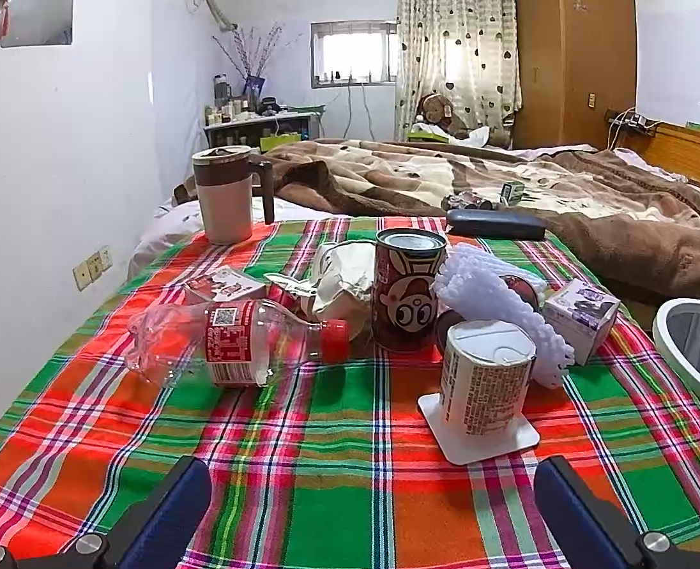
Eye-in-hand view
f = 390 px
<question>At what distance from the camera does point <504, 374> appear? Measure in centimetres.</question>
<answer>Approximately 17.9 cm.</answer>
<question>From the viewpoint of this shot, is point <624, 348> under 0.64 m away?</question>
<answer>Yes</answer>
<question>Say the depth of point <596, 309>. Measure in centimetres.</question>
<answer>Roughly 27.6 cm from the viewpoint.</answer>
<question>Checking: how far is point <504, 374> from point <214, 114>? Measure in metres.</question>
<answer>About 2.681 m, straight-line.</answer>
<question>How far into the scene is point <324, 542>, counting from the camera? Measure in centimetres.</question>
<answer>Maybe 15.4 cm.</answer>
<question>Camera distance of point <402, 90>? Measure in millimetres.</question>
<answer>Its depth is about 2558 mm.</answer>
